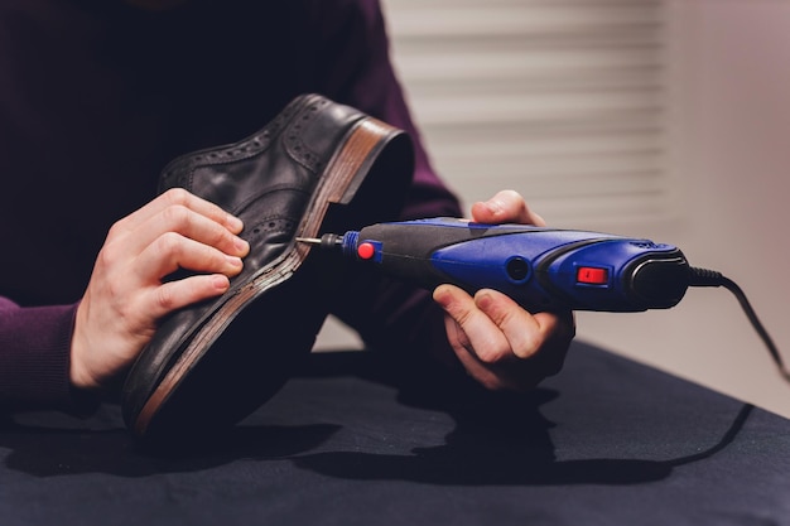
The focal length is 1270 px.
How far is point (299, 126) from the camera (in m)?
0.856
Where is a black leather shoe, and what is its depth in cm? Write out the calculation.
Pixel: (278, 269)
Edges: (154, 443), (353, 110)
Span in pixels = sqrt((353 - 154)^2 + (443 - 110)^2) = 388 px
Real span ≈ 24.9 cm
Distance from the camera = focal length * real span / span in pixels = 1270 * 24.9 / 388 = 81.5 cm
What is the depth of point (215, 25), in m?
0.991
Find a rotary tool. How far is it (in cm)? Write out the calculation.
Pixel: (536, 266)
Edges: (298, 240), (745, 297)
Span in pixels = sqrt((745 - 298)^2 + (297 - 240)^2) = 451 px
Real span ≈ 26.5 cm
Distance from the camera = focal length * real span / span in pixels = 1270 * 26.5 / 451 = 74.6 cm
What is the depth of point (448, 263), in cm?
77.2
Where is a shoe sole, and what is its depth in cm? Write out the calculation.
Pixel: (288, 264)
Edges: (134, 433), (386, 125)
Span in pixels = sqrt((386 - 134)^2 + (433 - 125)^2) = 398 px
Real span ≈ 25.6 cm
Distance from the camera = focal length * real span / span in pixels = 1270 * 25.6 / 398 = 81.7 cm
